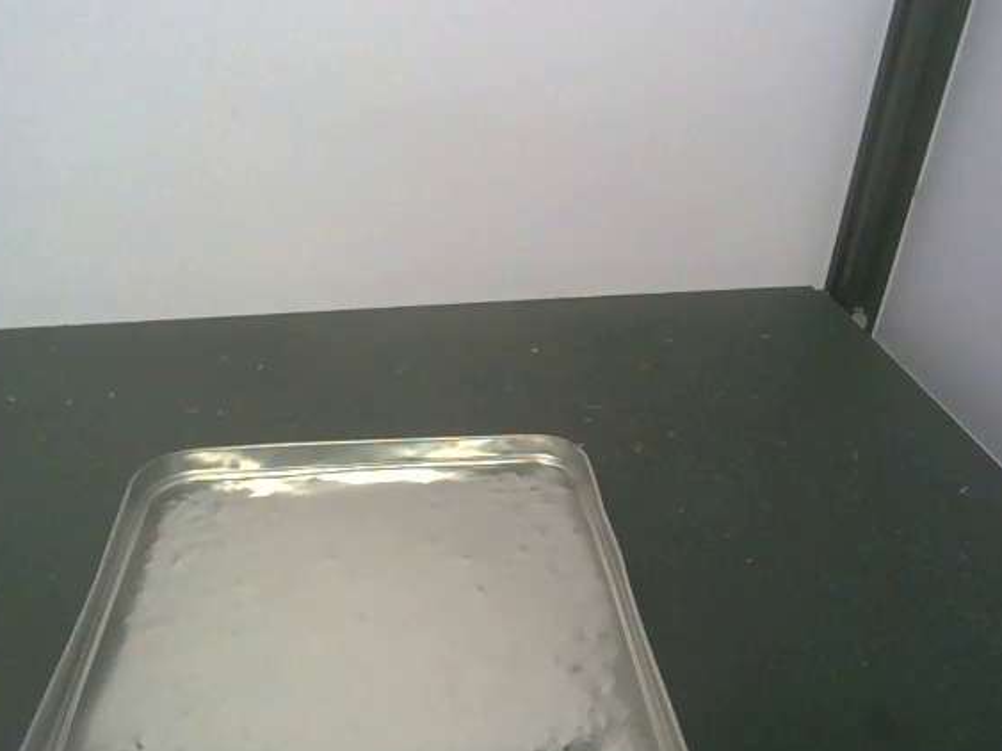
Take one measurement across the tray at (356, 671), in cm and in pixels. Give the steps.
Real size ~ 18.7 cm
Opposite edges: (68, 645), (646, 645)
Apparent size = 646 - 68 = 578 px
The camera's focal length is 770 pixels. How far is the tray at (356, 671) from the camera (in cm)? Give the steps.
Depth = focal length * real size / apparent size = 770 * 18.7 / 578 = 24.9 cm
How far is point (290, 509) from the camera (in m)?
0.307
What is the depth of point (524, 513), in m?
0.310
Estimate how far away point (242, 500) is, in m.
0.311
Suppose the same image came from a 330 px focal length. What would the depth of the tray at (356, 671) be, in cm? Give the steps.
Depth = focal length * real size / apparent size = 330 * 18.7 / 578 = 10.7 cm
